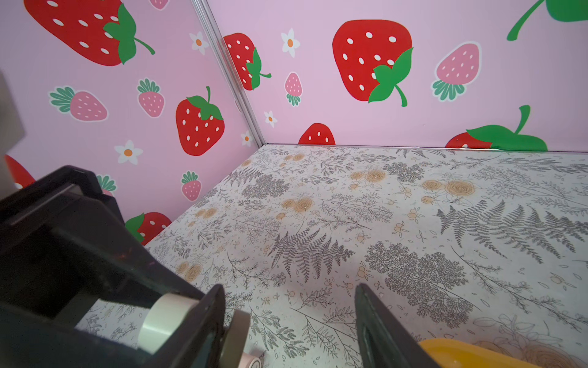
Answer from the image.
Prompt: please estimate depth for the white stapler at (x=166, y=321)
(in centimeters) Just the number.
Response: 8.4

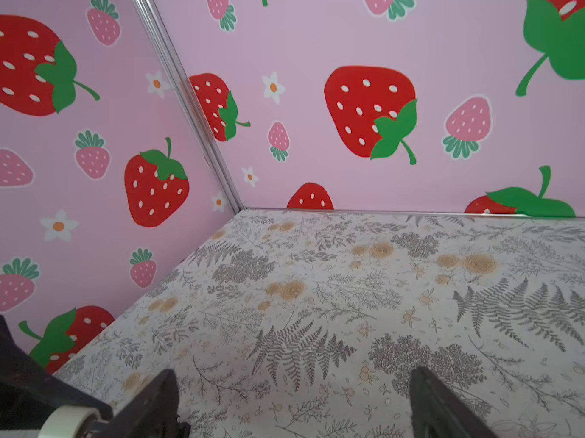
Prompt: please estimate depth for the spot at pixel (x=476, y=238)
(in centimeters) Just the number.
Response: 45.1

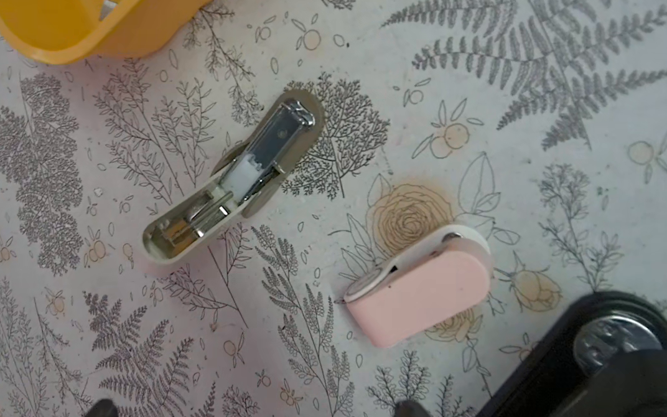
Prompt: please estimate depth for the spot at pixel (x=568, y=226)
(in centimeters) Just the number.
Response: 19.9

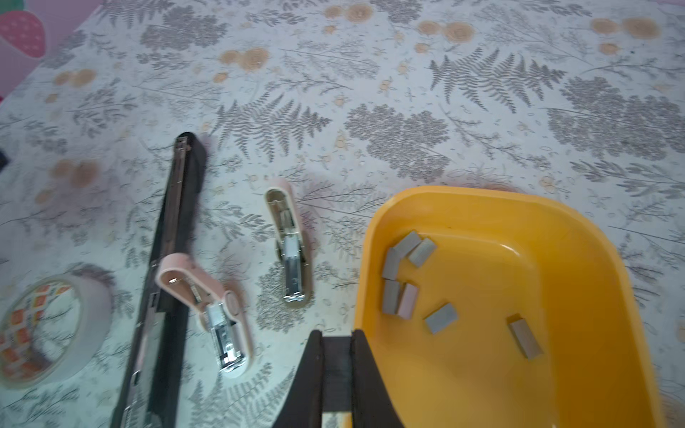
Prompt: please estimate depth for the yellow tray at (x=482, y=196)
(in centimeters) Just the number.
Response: 17.6

